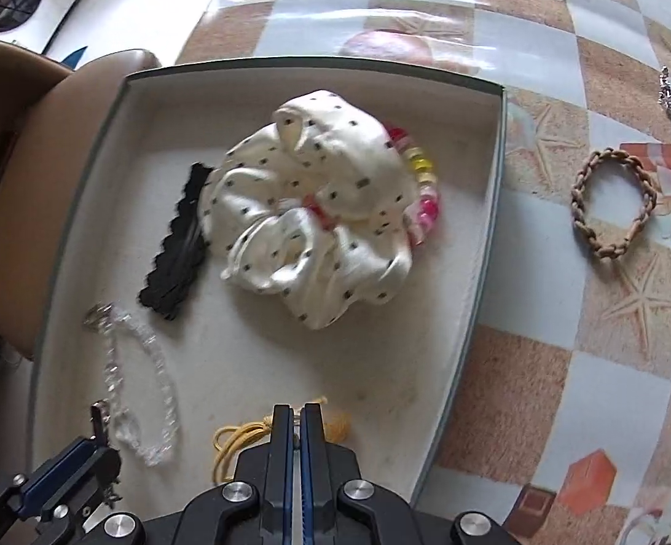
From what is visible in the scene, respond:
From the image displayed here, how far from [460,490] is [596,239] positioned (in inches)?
5.00

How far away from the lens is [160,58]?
1.04m

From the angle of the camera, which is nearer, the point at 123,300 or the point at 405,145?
the point at 405,145

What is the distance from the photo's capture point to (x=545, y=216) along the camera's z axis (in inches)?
6.10

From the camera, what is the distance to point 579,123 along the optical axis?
0.16 metres

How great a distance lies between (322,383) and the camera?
0.520ft

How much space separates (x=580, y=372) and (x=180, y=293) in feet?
0.63

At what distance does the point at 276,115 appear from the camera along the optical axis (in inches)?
5.16

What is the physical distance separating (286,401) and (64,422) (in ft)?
0.52

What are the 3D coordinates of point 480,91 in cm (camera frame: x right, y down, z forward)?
(6.3, -7.8, 14.1)

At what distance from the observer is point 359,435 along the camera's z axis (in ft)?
0.50

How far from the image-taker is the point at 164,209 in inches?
7.68

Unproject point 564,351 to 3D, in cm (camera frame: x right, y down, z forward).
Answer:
(10.2, 3.1, 14.2)

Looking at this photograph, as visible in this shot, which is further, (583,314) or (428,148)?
(428,148)

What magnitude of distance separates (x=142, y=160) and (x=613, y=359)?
277mm

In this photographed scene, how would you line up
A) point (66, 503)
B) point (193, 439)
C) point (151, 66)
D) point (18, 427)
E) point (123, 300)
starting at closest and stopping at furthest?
1. point (66, 503)
2. point (193, 439)
3. point (123, 300)
4. point (151, 66)
5. point (18, 427)

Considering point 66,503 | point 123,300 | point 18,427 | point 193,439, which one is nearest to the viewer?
point 66,503

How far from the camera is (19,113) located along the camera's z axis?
489mm

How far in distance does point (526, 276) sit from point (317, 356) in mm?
100

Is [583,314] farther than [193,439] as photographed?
No

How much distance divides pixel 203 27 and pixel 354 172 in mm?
214

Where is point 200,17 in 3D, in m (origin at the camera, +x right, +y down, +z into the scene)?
(-0.095, -0.203, 0.231)

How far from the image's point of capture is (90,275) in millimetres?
195
